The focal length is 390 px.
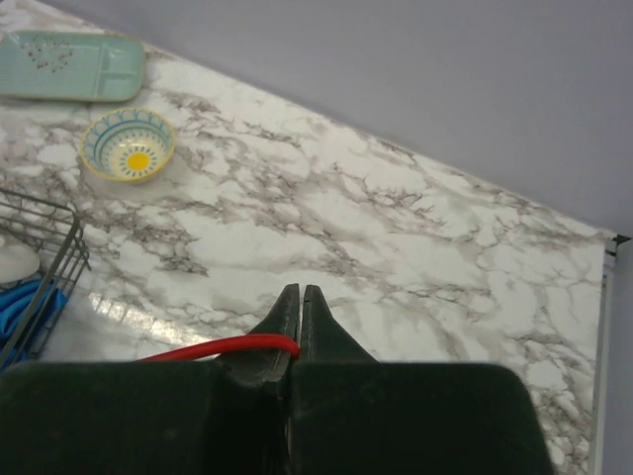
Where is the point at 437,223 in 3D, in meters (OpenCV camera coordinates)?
(0.185, -0.026, 0.607)

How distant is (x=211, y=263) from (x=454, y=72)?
414mm

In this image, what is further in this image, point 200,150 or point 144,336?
point 200,150

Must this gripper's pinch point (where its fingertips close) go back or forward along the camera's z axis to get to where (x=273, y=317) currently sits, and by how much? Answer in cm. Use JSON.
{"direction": "back", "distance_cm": 4.3}

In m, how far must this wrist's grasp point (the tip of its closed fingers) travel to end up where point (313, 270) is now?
0.403

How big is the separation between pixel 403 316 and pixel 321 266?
0.435 ft

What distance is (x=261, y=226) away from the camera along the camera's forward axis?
1.859ft

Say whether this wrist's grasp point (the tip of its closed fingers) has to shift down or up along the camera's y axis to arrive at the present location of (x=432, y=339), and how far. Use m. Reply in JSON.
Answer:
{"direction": "down", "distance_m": 0.119}

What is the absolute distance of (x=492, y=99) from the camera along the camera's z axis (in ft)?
1.704

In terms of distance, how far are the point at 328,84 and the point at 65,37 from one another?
1.439 ft

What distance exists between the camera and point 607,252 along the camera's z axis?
25.21 inches

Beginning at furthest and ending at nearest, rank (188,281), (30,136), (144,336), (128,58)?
1. (128,58)
2. (30,136)
3. (188,281)
4. (144,336)

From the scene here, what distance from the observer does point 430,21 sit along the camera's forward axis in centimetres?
46.0

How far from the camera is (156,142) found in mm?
574

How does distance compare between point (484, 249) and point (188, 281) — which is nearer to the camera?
point (188, 281)

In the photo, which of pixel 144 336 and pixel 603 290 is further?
pixel 603 290

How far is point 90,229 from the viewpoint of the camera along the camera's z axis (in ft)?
1.744

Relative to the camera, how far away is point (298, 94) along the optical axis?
64.9 centimetres

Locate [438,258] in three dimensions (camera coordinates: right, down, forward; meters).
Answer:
(0.180, 0.029, 0.584)

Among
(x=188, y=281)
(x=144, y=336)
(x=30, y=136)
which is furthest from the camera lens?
(x=30, y=136)

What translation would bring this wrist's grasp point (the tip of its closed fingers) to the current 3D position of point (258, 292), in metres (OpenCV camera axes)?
(-0.076, 0.052, 0.380)

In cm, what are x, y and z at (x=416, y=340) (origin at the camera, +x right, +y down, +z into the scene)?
(13.4, 13.9, 53.1)

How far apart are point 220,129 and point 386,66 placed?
273 millimetres

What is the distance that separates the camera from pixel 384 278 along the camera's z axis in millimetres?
560

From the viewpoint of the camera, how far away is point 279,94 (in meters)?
0.661

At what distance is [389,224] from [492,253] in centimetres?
16.7

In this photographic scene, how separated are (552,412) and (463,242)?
25.8 cm
